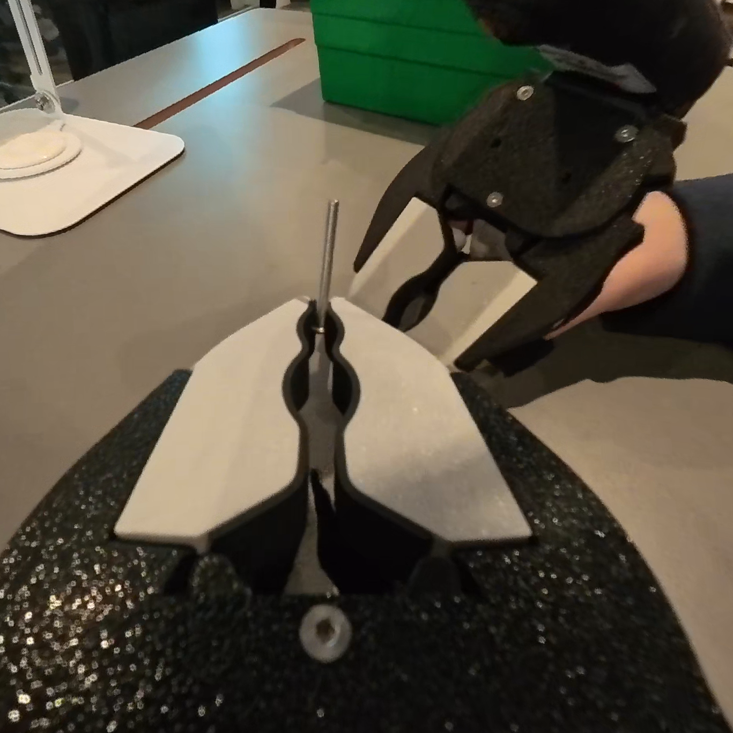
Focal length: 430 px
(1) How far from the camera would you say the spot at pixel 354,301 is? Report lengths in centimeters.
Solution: around 18.9cm
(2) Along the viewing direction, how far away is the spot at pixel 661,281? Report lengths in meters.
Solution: around 0.194m
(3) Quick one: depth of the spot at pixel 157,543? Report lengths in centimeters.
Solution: around 6.2cm
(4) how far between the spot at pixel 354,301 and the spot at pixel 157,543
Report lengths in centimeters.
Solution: around 14.0cm
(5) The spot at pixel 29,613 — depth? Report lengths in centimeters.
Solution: around 5.3cm
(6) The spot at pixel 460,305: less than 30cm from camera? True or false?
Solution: true
